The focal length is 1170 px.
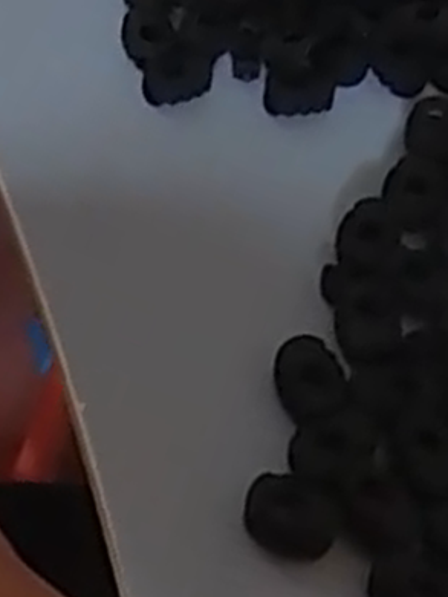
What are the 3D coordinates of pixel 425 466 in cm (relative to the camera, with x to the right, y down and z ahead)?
(4.8, 3.9, 28.9)

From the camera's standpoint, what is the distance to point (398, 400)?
11.51 inches

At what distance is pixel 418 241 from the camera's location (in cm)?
32.3

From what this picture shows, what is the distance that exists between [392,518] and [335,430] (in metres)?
0.02

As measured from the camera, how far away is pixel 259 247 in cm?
32.6

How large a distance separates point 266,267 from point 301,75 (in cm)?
6.4

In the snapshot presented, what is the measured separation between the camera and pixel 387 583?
0.905 ft

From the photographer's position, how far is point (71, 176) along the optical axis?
342mm

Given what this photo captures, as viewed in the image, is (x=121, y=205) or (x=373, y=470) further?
(x=121, y=205)

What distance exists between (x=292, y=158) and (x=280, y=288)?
46 millimetres

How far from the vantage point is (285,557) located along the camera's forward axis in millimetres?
280

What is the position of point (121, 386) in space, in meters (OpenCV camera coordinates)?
(-0.026, 0.022, 0.307)

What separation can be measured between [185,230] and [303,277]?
1.44 inches

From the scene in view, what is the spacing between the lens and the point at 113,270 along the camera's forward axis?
1.060 ft

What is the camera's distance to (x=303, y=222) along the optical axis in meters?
0.33

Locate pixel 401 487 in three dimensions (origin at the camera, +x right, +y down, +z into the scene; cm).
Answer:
(4.2, 4.4, 28.5)

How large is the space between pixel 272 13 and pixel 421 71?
0.05m

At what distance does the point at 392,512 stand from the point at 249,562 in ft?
0.12

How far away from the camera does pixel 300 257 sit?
0.32m
